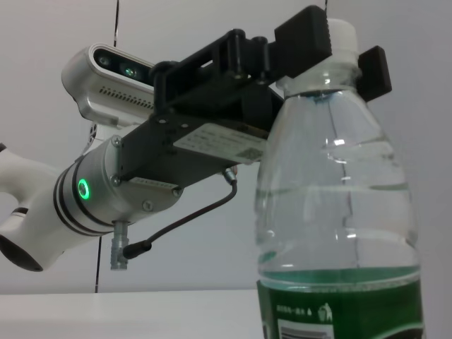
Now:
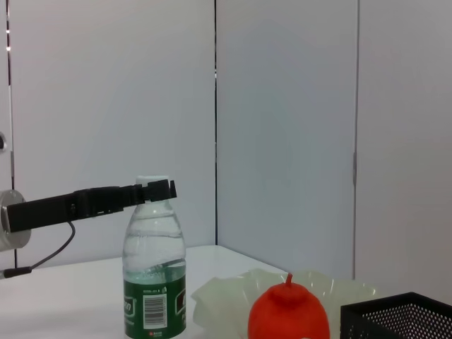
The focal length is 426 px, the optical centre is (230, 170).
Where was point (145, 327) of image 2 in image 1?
out of view
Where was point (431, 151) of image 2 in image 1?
out of view
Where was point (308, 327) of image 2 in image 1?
out of view
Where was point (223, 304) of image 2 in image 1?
out of view
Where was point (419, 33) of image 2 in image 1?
out of view
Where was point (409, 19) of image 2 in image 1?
out of view
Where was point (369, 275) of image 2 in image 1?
out of view
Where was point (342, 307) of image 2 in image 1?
out of view
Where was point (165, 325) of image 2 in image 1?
out of view
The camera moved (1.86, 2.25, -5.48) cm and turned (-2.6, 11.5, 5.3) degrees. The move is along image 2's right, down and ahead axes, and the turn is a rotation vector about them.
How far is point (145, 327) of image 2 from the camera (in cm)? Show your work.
In image 1: out of view, so can't triangulate
Depth by eye ≈ 39.6 cm
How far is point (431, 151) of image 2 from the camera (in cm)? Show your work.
In image 1: out of view, so can't triangulate
Depth by eye ≈ 51.0 cm
